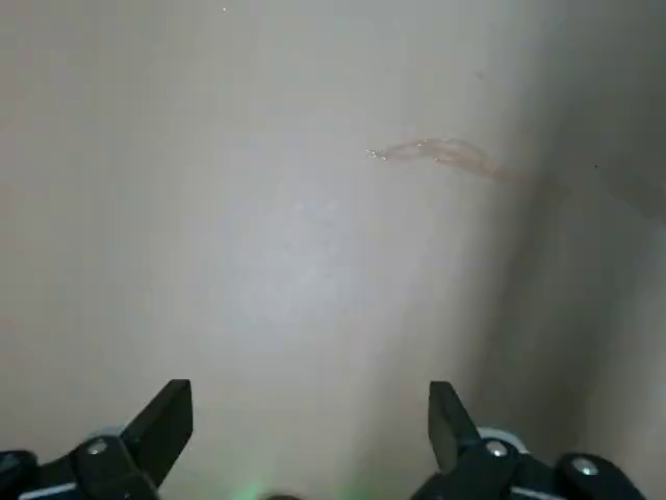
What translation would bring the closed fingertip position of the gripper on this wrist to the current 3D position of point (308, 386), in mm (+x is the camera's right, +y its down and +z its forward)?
(-34, 161, 496)

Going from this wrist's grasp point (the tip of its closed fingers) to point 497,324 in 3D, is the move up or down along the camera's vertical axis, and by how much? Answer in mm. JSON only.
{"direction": "down", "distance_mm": 49}

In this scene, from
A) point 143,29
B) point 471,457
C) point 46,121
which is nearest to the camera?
point 471,457

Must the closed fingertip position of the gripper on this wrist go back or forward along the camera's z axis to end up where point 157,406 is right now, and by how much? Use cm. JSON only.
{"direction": "back", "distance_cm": 3.8}

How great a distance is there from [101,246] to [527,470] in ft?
2.365

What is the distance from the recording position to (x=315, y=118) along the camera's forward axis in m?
0.568

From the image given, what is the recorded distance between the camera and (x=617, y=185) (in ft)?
1.709

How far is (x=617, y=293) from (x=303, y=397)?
486 millimetres

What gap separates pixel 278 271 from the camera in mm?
622

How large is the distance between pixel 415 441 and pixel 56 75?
31.54 inches

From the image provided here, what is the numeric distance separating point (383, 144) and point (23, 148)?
58.4 centimetres

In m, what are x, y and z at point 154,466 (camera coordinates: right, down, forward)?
(-0.052, 0.060, 0.115)

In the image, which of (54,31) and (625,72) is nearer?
(625,72)

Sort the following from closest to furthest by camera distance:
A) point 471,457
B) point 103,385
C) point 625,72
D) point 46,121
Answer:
point 471,457 → point 625,72 → point 46,121 → point 103,385

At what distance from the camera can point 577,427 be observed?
1.941 ft

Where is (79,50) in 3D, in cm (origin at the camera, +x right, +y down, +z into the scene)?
(-38.6, -31.0, 60.5)

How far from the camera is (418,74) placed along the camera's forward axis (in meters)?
0.534

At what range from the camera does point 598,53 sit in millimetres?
495

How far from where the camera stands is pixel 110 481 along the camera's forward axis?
3.17 inches

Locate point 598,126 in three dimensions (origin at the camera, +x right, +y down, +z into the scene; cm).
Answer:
(33.7, -16.5, 51.1)

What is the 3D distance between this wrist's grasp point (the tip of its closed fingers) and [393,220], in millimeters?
444

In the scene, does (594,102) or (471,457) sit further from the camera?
(594,102)

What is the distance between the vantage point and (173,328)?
67.4cm

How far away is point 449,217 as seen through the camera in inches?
22.22

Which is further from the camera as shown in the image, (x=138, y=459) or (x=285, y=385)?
(x=285, y=385)

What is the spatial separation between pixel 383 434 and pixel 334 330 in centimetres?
19.0

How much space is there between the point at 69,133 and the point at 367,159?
477 millimetres
